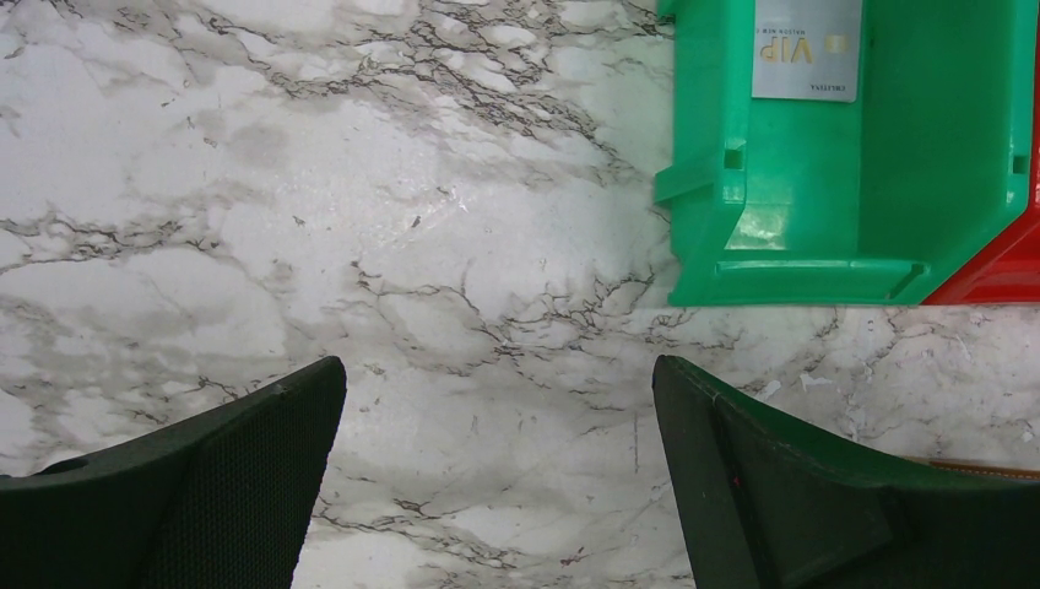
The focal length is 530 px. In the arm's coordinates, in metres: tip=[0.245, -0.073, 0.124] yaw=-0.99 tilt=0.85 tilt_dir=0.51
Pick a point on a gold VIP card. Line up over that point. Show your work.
Gold VIP card: pixel (807, 30)
Where the gripper would land: (490, 331)
Offset right in the picture ≈ 0.158 m
Offset up in the picture ≈ 0.149 m
Picture right, in the arm's axes = (cos(yaw), sin(yaw)) = (cos(-0.99), sin(-0.99)) = (0.549, -0.836)
Picture up, in the arm's axes = (-sin(yaw), cos(yaw)) = (0.836, 0.549)
Move = offset right × picture right + offset up × picture up = 0.158 × (0.549, -0.836) + 0.149 × (0.836, 0.549) = (0.211, -0.050) m
Target = tip + move = (0.245, -0.073) + (0.211, -0.050) = (0.456, -0.123) m
Length of the move = √(0.211² + (-0.050)²) = 0.217 m
Lined up before moving (within 0.02 m)? 0.217 ≥ 0.02, so no
